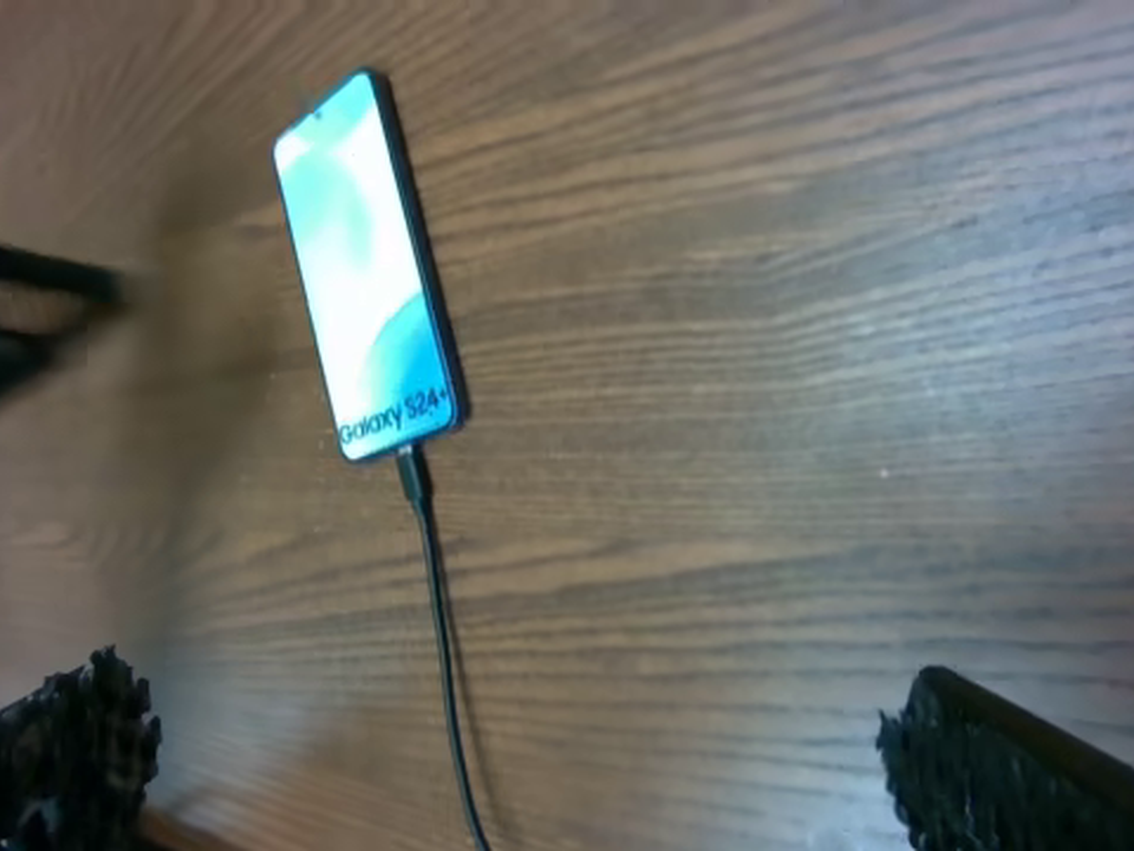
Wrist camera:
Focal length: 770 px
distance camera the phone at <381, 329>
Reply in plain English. In camera coordinates, the phone at <381, 329> has a depth of 0.325 metres.
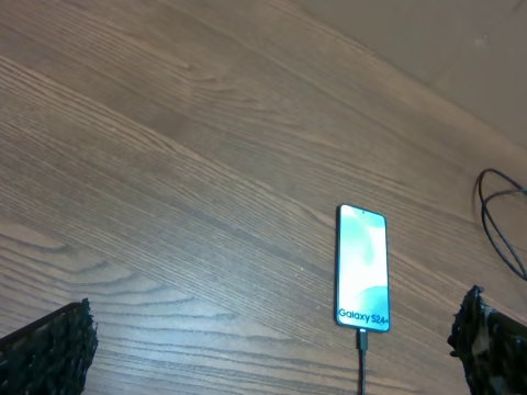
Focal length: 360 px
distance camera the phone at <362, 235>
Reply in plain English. In camera coordinates, the phone at <362, 235> has a depth of 0.473 metres.
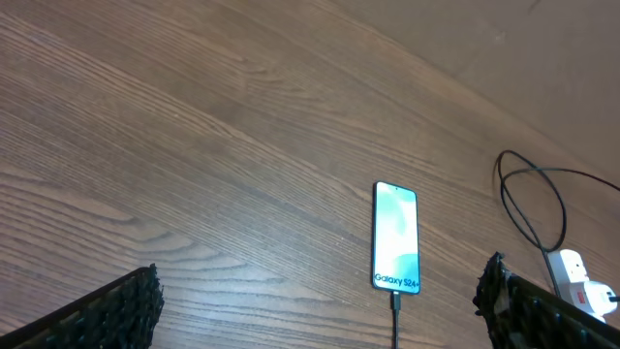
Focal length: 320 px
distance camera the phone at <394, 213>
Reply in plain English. In camera coordinates, the phone at <394, 213> has a depth of 0.469 metres.
